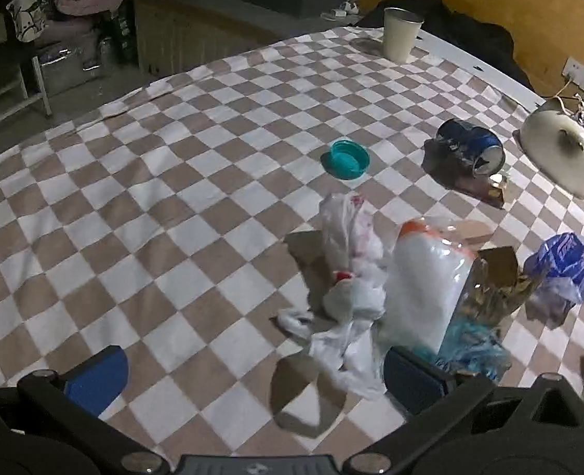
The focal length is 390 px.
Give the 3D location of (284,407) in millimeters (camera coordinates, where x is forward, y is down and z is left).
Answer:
(270, 126, 4)

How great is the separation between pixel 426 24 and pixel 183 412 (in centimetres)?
132.2

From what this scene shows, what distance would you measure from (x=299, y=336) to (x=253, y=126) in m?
0.297

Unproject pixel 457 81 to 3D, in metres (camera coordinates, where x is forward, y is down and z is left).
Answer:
(0.713, -0.325, -0.350)

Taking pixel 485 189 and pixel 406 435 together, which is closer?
pixel 406 435

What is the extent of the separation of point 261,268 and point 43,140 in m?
0.327

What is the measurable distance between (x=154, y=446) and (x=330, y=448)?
0.128m

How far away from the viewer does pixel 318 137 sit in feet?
1.636

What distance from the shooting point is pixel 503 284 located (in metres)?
0.327

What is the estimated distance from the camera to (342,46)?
739 millimetres

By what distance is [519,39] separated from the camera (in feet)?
3.979

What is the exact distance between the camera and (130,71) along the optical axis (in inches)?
80.89

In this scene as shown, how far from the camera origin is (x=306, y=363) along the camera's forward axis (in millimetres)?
297

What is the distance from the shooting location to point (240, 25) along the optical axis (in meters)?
1.383

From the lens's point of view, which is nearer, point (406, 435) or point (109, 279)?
point (406, 435)

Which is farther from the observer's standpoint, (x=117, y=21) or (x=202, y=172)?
(x=117, y=21)

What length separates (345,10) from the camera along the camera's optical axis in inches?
61.45

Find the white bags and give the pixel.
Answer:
(348, 286)
